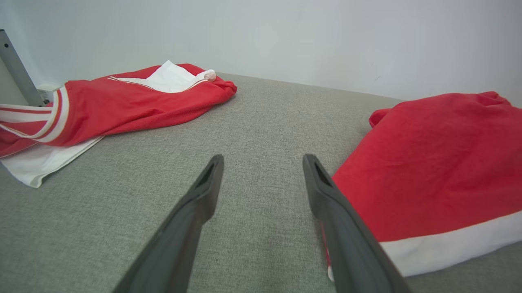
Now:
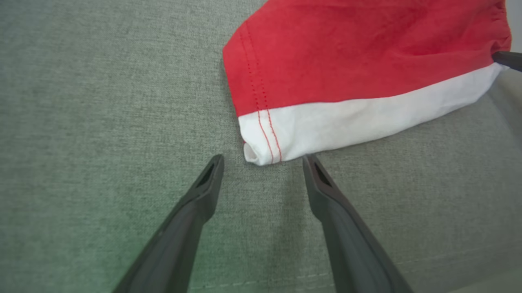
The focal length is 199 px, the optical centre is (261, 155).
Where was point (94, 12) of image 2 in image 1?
[236, 166]
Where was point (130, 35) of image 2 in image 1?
[256, 183]
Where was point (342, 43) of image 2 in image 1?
[398, 191]
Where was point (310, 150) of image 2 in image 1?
hidden
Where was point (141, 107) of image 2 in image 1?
[266, 236]
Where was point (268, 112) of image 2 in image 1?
hidden
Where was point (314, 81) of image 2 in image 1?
[378, 224]
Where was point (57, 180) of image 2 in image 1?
[223, 283]
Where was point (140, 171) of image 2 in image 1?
[266, 283]
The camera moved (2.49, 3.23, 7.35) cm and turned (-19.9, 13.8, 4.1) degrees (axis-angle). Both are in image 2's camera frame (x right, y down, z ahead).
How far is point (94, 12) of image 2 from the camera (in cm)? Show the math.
In image 1: (236, 166)
Lens distortion: too large to triangulate
Estimated depth ≈ 11.2 cm
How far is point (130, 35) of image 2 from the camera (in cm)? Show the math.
In image 1: (256, 183)
Lens distortion: small
Without the rotation = (256, 183) rotated by (19.9, -13.8, -4.1) degrees = (206, 115)
Parallax in y = 115 - 35 = 80 px
Pixels from centre = 115 - 155 = -40 px
Depth = (focal length * move down - pixels from centre * move ahead) / parallax = (199 * 3.23 - (-40) * 7.35) / 80 = (642.77 - (-294)) / 80 = 936.77 / 80 = 11.7 cm
